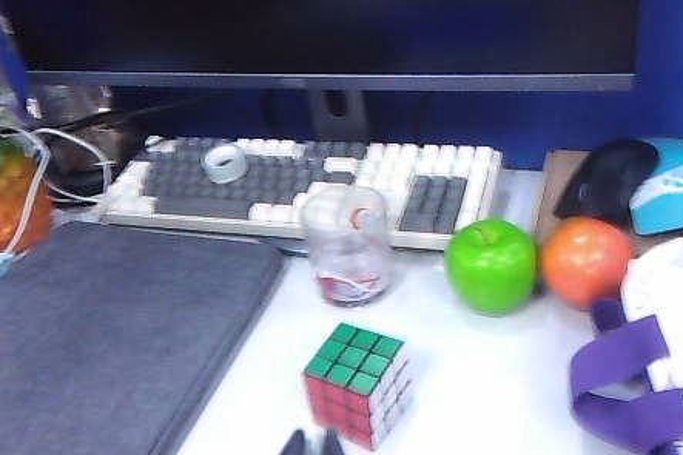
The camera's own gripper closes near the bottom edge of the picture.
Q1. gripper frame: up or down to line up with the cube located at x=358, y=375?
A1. Down.

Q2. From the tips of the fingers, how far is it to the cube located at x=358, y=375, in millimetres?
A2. Roughly 410 millimetres.

